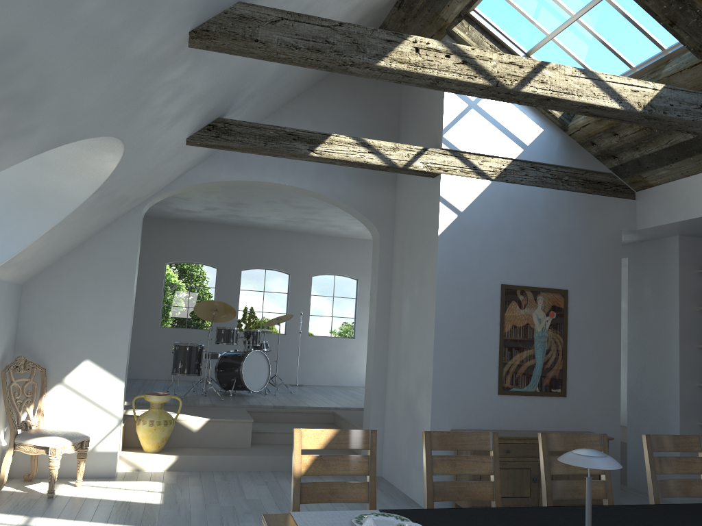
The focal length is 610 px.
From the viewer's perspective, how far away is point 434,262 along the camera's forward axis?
576cm

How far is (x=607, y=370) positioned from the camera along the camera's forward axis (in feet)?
19.9

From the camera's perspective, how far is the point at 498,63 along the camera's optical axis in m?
3.80

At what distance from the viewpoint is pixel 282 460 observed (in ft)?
21.8

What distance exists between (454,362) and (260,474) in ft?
8.03

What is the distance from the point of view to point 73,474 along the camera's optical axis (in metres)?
5.84

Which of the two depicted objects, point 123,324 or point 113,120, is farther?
point 123,324

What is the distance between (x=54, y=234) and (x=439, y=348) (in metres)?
3.48

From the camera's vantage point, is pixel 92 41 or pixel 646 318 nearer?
pixel 92 41

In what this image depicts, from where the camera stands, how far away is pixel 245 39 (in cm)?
338

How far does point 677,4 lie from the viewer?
4269 mm

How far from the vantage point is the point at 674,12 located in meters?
4.34

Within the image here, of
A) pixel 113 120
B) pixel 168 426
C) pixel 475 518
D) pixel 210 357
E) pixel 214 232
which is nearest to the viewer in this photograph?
pixel 475 518

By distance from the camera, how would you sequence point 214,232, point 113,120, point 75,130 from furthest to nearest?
1. point 214,232
2. point 113,120
3. point 75,130

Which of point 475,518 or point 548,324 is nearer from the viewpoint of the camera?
point 475,518

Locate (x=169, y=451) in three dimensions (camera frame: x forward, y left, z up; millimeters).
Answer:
(6561, 1957, -2031)

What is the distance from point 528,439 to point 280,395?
492cm

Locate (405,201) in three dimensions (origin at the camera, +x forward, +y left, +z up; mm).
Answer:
(6685, -599, 682)

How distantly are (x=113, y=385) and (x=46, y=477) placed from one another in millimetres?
1009

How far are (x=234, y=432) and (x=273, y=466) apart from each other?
26.2 inches

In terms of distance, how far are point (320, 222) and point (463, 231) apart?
518 cm

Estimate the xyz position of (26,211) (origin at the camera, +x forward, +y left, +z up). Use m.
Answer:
(4.75, 2.54, 0.40)

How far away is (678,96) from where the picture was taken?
4.15 m
